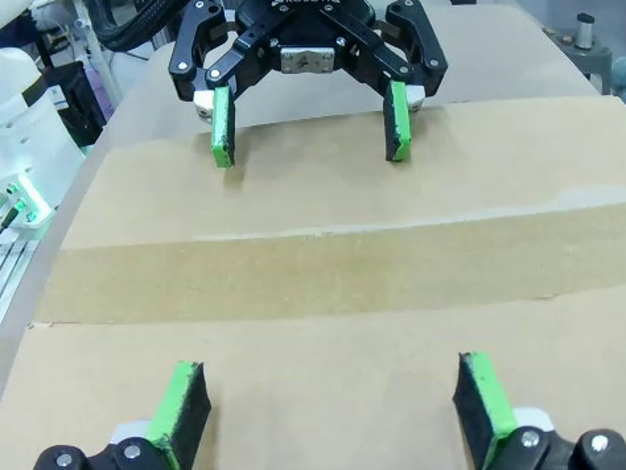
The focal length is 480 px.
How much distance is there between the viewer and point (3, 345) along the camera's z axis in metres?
0.355

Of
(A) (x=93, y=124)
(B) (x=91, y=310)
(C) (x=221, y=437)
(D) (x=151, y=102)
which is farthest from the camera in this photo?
(A) (x=93, y=124)

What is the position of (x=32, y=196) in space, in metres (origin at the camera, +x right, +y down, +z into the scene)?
(-0.440, -0.060, 0.668)

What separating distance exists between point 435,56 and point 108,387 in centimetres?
23.0

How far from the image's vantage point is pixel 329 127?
26.2cm

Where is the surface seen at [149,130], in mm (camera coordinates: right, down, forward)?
(-202, -130, 565)

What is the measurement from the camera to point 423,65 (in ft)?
0.824

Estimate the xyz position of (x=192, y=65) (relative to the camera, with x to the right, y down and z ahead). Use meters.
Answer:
(-0.066, -0.093, 0.249)

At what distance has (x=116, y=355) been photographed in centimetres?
17.9

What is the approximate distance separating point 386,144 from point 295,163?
1.88 inches

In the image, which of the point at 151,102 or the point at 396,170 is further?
the point at 151,102

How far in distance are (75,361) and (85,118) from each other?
7.441 feet

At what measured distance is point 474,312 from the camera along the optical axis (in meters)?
0.165

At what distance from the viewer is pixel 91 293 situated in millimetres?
207

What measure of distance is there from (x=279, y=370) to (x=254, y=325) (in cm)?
2.3

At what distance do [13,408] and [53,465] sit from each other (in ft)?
0.351

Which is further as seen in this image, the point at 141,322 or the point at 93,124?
the point at 93,124

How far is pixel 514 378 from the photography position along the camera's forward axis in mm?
145

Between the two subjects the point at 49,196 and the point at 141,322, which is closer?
the point at 141,322

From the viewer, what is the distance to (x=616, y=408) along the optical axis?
0.427ft

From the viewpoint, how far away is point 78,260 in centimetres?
22.5

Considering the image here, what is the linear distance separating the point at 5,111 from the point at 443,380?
702 mm

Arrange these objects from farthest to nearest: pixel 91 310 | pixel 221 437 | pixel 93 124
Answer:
pixel 93 124 → pixel 91 310 → pixel 221 437
